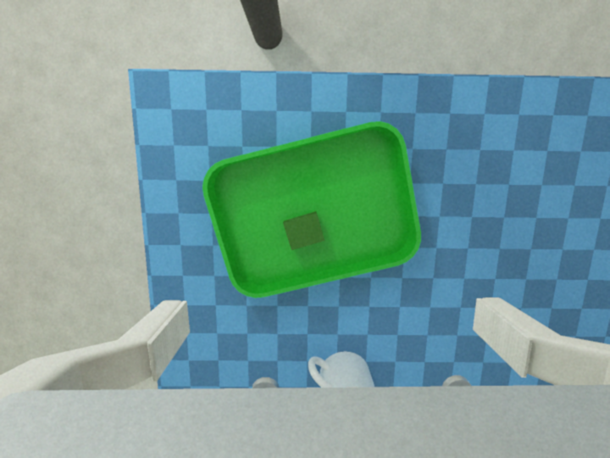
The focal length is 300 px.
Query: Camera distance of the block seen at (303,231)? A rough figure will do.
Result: 41 centimetres.
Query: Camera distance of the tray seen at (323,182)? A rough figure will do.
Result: 42 centimetres.
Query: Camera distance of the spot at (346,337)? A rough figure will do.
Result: 47 centimetres.
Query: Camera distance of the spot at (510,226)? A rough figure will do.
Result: 43 centimetres.
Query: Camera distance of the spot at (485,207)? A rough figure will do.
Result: 43 centimetres.
